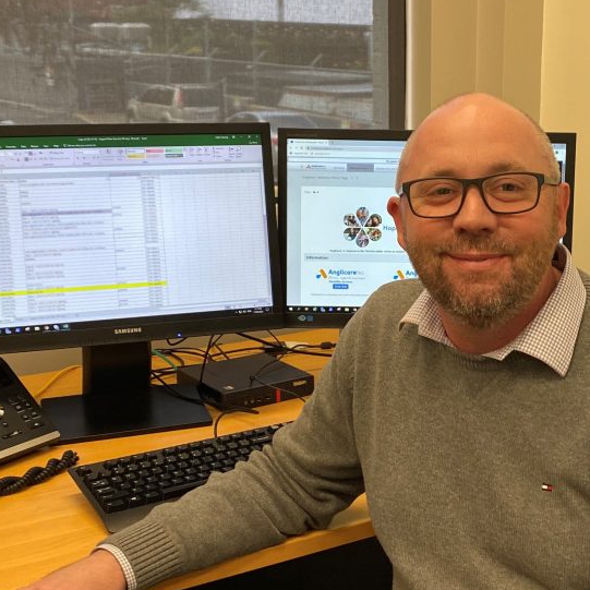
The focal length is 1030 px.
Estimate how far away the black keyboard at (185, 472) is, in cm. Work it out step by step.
Edge pixels: (69, 470), (283, 426)
Actual size: about 32.7 cm
Apparent size = sqrt((283 - 69)^2 + (470 - 426)^2) = 218 px
Distance = focal length * actual size / apparent size = 1030 * 32.7 / 218 = 154.5 cm
